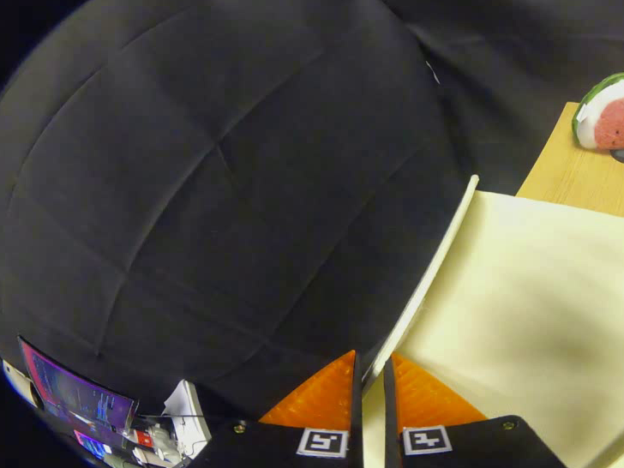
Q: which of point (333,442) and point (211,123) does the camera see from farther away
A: point (211,123)
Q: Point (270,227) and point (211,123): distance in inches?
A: 10.9 inches
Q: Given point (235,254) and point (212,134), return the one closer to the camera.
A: point (212,134)
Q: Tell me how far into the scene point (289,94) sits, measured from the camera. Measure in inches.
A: 20.4 inches
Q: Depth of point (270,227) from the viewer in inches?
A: 23.3 inches
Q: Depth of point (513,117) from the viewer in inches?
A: 20.9 inches
